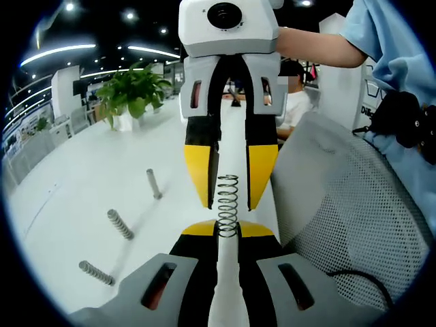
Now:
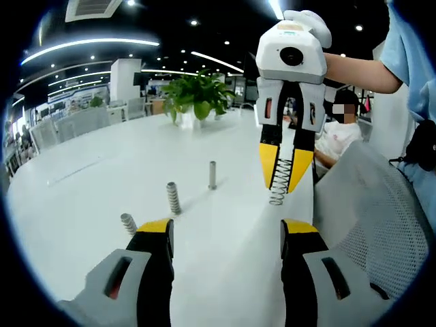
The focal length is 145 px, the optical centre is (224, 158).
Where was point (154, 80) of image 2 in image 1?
[94, 84]
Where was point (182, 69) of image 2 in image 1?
[120, 67]
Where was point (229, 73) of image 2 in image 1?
[167, 62]
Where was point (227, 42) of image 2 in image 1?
[164, 30]
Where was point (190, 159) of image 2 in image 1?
[131, 167]
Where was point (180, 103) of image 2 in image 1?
[114, 106]
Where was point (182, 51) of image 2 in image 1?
[119, 47]
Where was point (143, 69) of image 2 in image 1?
[82, 75]
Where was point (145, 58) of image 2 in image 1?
[83, 64]
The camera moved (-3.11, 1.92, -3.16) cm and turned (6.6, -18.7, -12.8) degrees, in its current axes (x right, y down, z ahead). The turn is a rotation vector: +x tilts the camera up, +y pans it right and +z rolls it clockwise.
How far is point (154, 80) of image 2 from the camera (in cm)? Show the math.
Match in image 1: (94, 84)
Lens distortion: too large to triangulate
Estimated depth: about 466.6 cm
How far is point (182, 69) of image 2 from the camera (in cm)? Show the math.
Match in image 1: (120, 67)
Lens distortion: too large to triangulate
Estimated depth: about 501.9 cm
